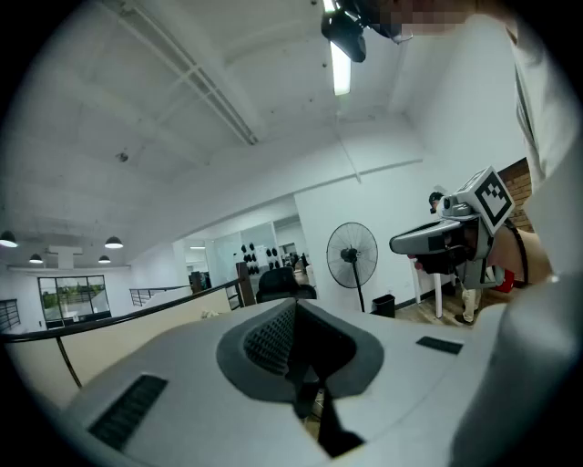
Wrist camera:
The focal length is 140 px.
Distance of the point at pixel (281, 285) relative to the spot at pixel (250, 126)? (Unit: cm) Format: JSON
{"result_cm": 246}

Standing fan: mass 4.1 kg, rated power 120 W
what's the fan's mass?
4.1 kg

Say the depth of the point at pixel (281, 285). (Unit: cm) Format: JSON
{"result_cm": 102}

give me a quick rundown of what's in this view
It's a bright indoor space with white walls, a high white ceiling and hanging lamps toward the left. A standing fan is near the middle by the wall, with a low partition on the left. On the right, someone is close to the camera near a handheld device carrying a black and white square marker.

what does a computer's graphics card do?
It renders images and video for the display and can also speed up highly parallel calculations.

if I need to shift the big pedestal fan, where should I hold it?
By the pole, not the cage

Nearer to camera: the spot at pixel (332, 139), or the spot at pixel (187, 317)? Format: JSON
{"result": "spot at pixel (187, 317)"}

